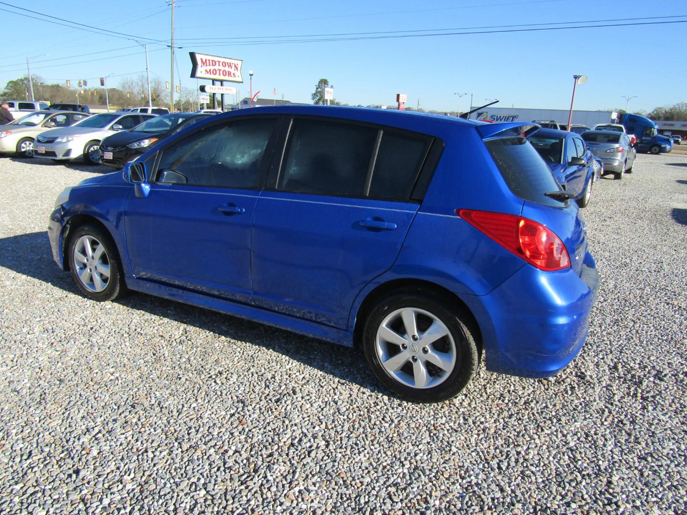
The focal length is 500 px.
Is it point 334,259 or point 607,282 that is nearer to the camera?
point 334,259

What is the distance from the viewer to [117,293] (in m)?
4.24

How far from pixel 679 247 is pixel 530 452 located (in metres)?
6.21

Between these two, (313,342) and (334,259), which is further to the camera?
(313,342)

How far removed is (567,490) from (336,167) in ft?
7.06

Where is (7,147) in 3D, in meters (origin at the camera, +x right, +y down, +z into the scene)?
(-10.49, -3.43, 15.63)

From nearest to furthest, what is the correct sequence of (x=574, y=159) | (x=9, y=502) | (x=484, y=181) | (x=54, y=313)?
(x=9, y=502) → (x=484, y=181) → (x=54, y=313) → (x=574, y=159)

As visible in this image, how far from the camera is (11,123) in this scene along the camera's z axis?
17641 millimetres

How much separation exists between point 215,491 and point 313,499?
440 mm

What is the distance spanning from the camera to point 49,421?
8.77 ft

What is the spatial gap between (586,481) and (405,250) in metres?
1.44

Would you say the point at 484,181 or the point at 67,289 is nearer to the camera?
the point at 484,181

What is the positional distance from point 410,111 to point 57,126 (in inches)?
669

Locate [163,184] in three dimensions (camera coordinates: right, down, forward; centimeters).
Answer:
(-138, -56, 385)

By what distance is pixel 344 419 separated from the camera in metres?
2.82

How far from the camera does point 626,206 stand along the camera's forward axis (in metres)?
11.0

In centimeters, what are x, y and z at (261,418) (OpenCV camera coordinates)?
(-46, 90, 279)

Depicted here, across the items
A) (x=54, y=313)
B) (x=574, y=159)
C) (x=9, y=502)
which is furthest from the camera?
(x=574, y=159)

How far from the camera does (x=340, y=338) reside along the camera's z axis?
3184 millimetres

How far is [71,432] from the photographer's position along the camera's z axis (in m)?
2.59

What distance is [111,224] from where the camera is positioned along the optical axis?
4062 millimetres

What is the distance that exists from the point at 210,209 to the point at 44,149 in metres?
12.7

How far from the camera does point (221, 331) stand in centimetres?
385
